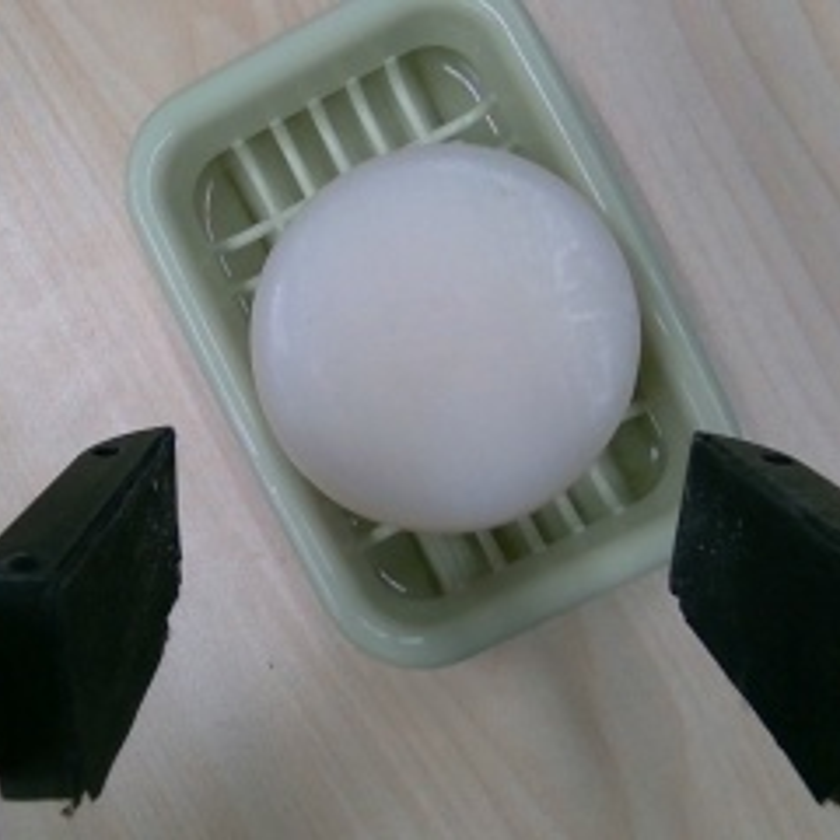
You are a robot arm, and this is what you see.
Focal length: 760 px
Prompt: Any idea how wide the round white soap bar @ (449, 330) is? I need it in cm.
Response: 6.2cm.

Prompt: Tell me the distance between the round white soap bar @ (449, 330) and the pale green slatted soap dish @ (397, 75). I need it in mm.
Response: 64mm.

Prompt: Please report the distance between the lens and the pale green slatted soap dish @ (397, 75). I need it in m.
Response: 0.152m.

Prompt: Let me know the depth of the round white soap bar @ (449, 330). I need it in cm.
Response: 12.0cm.

